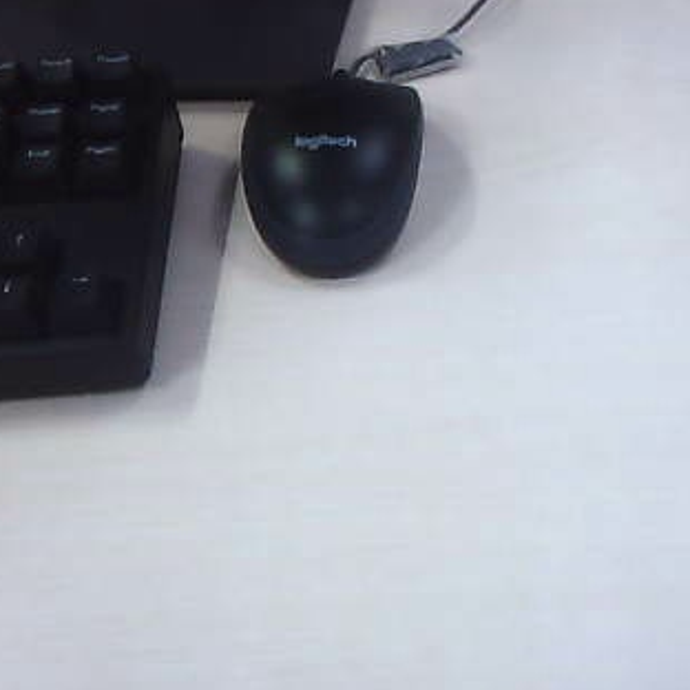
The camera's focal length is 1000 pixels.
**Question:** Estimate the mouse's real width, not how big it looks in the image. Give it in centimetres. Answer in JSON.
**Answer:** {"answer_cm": 5.8}

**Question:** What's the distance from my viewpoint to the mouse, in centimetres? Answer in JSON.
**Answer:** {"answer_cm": 31.3}

